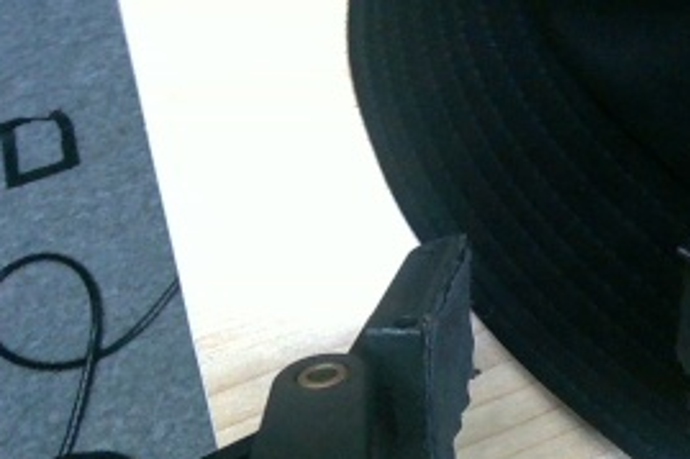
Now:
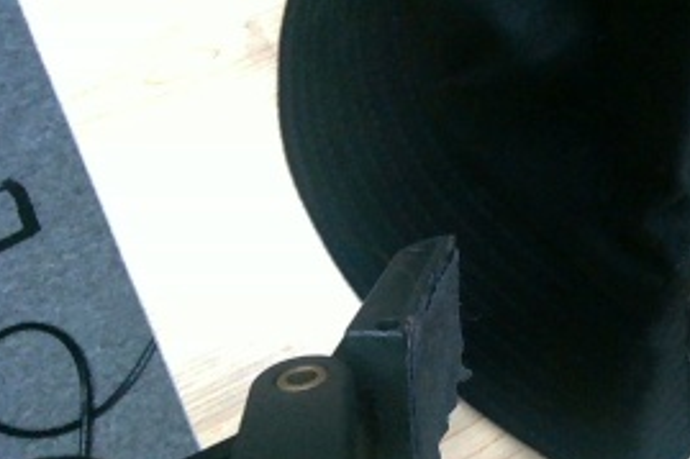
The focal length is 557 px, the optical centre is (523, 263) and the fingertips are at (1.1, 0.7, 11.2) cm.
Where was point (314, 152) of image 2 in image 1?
[387, 78]
